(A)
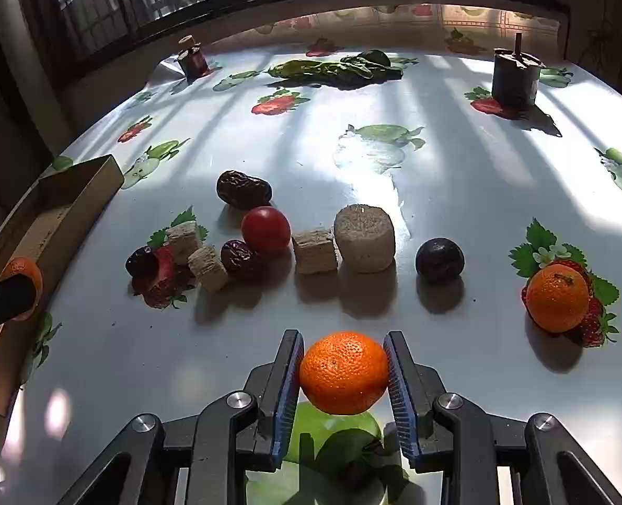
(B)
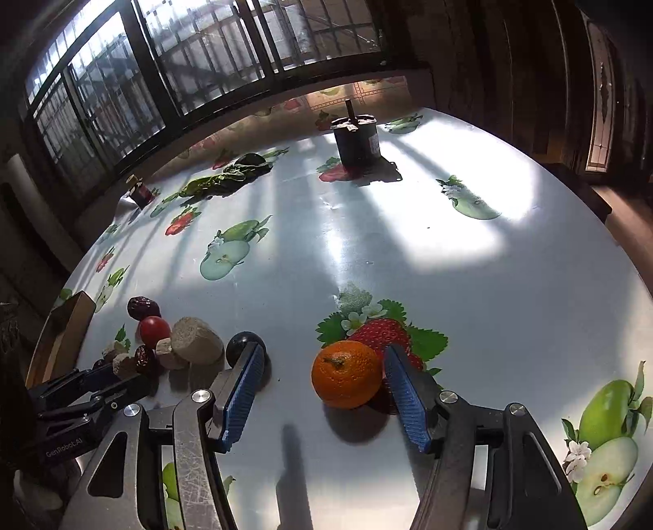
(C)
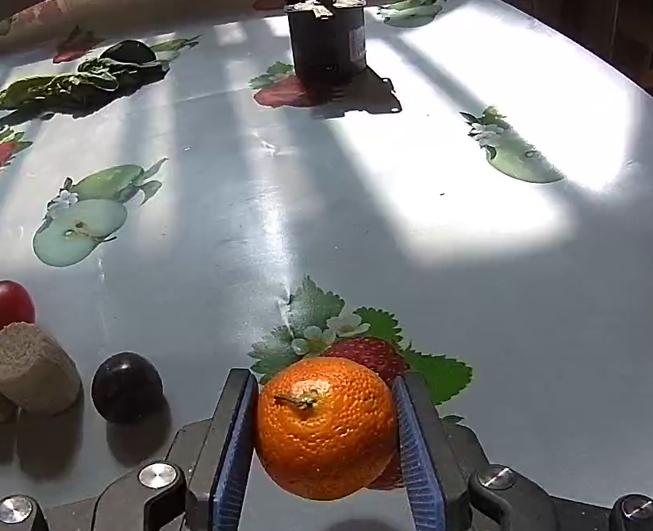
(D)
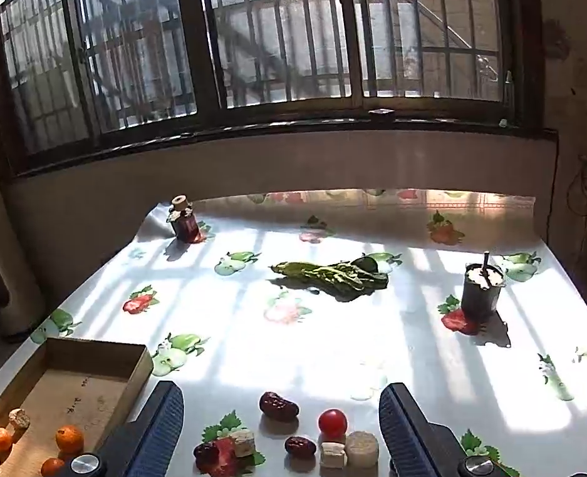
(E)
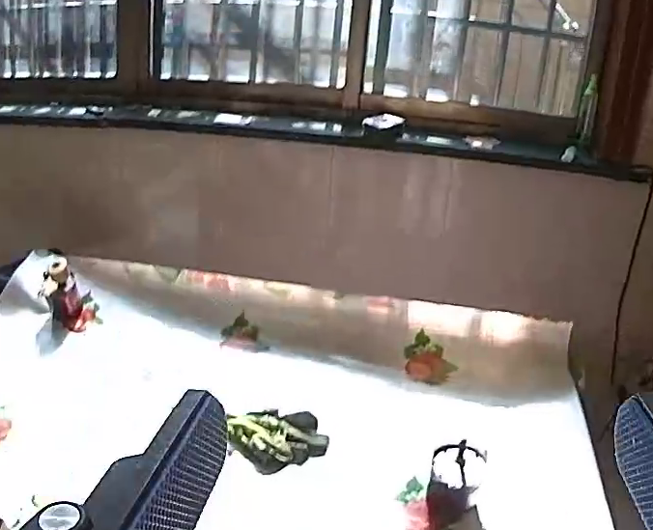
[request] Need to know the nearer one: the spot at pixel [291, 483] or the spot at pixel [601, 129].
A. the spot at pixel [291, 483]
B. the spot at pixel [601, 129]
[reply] A
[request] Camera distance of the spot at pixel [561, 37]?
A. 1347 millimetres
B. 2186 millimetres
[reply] A
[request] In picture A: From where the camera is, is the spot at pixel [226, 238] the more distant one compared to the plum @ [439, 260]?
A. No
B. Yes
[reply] B
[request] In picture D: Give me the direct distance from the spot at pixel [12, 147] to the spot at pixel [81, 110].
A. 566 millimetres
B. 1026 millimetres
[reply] A
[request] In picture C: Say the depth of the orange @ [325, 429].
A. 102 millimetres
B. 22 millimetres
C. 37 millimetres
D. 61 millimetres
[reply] A
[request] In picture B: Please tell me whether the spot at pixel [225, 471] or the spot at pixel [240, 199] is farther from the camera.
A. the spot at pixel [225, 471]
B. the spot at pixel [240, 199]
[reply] B
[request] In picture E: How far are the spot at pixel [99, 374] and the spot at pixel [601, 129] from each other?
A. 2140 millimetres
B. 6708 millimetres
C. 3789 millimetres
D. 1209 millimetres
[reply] D
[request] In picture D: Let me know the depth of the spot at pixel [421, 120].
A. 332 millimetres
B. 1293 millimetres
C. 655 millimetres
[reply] B
